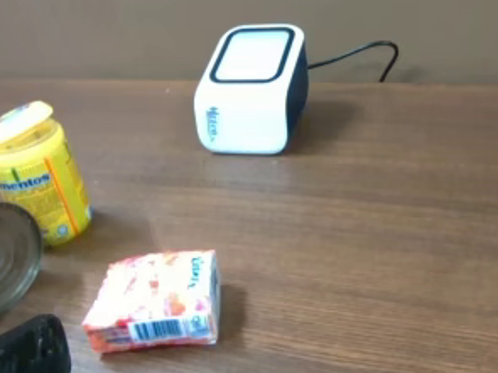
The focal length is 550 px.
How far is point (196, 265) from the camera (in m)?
0.33
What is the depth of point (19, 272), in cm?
36.8
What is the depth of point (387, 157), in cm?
48.9
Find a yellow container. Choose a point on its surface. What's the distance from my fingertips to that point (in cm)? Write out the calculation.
Where the fingertips would meet: at (331, 342), depth ≈ 9.5 cm
Yellow container: at (24, 151), depth ≈ 38.1 cm
Forward = object depth − fingertip depth = 38.1 − 9.5 = 28.6 cm
Right of the fingertips ≈ -21.5 cm
Down from the fingertips ≈ -2.8 cm
Total distance = √(forward² + right² + down²) = √(28.6² + (-21.5)² + (-2.8)²) = 35.9 cm
